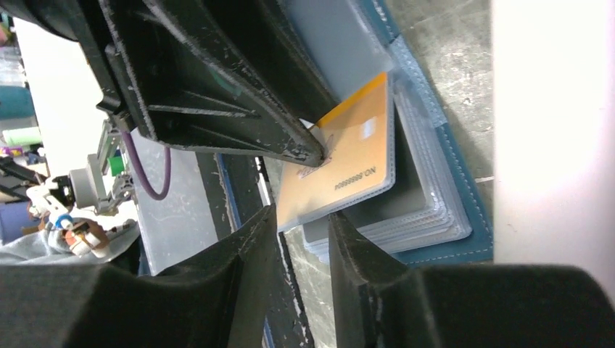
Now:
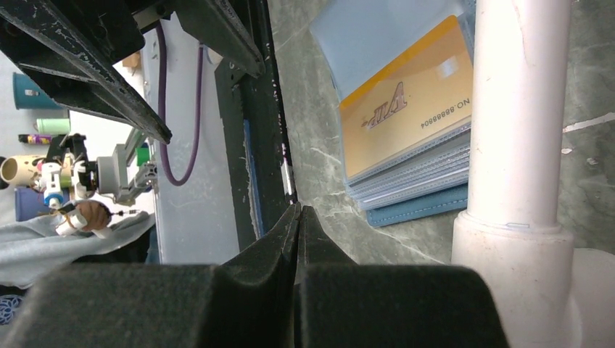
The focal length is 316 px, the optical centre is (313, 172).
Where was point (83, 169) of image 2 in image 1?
[55, 185]
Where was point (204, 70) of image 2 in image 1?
hidden
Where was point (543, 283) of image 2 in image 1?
out of view
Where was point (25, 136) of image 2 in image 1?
out of view
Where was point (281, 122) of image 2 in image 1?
hidden
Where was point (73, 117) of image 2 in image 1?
[42, 124]
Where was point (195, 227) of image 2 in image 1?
[179, 242]
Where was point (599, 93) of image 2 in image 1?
out of view
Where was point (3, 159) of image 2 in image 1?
out of view
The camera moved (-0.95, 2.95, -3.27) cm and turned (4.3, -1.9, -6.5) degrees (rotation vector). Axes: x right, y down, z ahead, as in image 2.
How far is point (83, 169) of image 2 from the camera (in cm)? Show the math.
Match in image 1: (55, 185)
Lens distortion: small
Corrected for the turn = (55, 185) rotated by (-4.3, 1.9, 6.5) degrees = (70, 180)
Disparity in x = 70 − 83 = -13 px
Pixels from centre = 70 − 313 = -243 px
Depth = (focal length × move right − pixels from centre × move ahead) ÷ disparity = (316 × (-0.95) − (-243) × (-3.27)) ÷ (-13) = (-300.2 − 794.61) ÷ (-13) = -1094.81 ÷ (-13) = 84.2 cm
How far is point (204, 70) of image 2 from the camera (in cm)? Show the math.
Match in image 1: hidden, so can't triangulate
Estimated depth ≈ 43.8 cm
